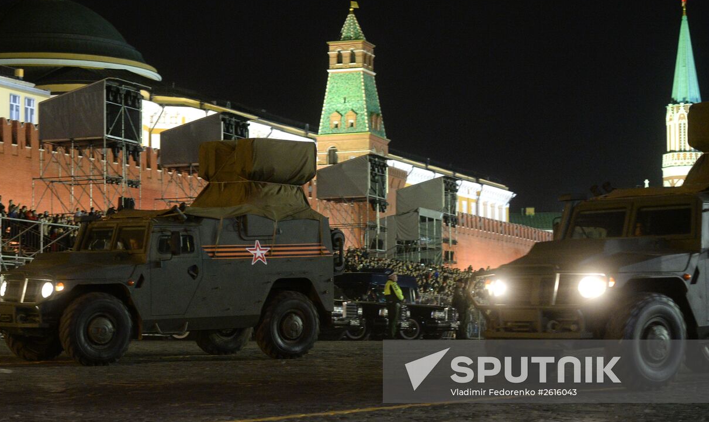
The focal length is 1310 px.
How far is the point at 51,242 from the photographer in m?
26.0

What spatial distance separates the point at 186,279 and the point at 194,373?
2.29 m

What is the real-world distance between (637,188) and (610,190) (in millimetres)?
286

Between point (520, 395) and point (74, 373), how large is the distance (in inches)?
204

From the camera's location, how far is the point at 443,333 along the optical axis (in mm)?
26866

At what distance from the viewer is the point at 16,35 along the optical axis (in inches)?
2833

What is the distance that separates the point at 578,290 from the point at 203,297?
19.6ft

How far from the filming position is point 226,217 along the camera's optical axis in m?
16.5

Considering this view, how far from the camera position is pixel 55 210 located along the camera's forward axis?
43.2 metres

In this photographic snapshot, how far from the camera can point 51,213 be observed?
4034cm

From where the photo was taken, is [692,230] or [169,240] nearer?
[692,230]

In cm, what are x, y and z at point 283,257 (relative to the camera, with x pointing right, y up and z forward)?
(-91, -60, 1692)

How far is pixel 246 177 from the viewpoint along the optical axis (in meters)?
20.8

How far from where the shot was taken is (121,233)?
1604 centimetres

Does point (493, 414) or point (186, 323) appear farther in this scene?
point (186, 323)

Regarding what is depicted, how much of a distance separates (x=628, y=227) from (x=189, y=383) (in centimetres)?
453

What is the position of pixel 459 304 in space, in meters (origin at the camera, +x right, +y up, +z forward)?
(2.16, -1.92, 27.09)

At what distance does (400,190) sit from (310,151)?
5097 centimetres

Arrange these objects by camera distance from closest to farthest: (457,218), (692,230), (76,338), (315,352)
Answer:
(692,230)
(76,338)
(315,352)
(457,218)

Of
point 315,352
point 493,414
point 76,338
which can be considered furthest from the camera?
point 315,352

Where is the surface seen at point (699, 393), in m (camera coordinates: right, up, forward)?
(2.91, -1.54, 11.10)

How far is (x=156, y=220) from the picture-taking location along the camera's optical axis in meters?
16.0

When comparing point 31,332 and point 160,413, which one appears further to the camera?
point 31,332
